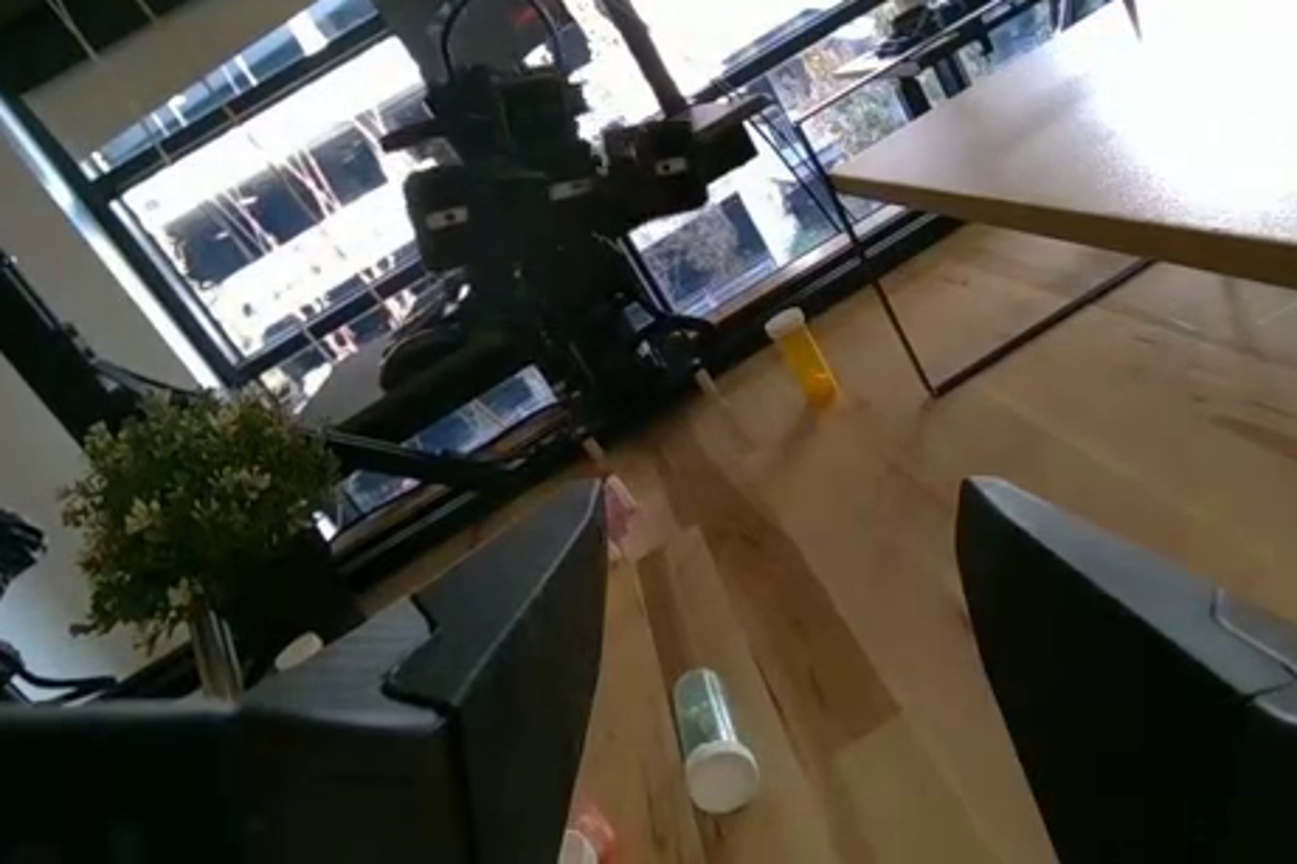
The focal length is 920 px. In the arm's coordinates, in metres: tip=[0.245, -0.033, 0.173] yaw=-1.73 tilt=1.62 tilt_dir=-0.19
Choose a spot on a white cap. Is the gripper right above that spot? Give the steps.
White cap: pixel (721, 764)
Going straight down, the gripper lands: below the picture
Offset right in the picture ≈ -0.095 m
Offset up in the picture ≈ 0.175 m
Picture right, in the arm's axes = (cos(yaw), sin(yaw)) = (cos(-1.73), sin(-1.73)) = (-0.159, -0.987)
Picture up, in the arm's axes = (-sin(yaw), cos(yaw)) = (0.987, -0.159)
Move = offset right · picture right + offset up · picture up = -0.095 · (-0.159, -0.987) + 0.175 · (0.987, -0.159) = (0.188, 0.066) m
Goal = tip + move = (0.245, -0.033) + (0.188, 0.066) = (0.433, 0.033) m
Length of the move = √(0.188² + 0.066²) = 0.199 m
Lined up (within 0.02 m)? 0.199 ≥ 0.02, so no
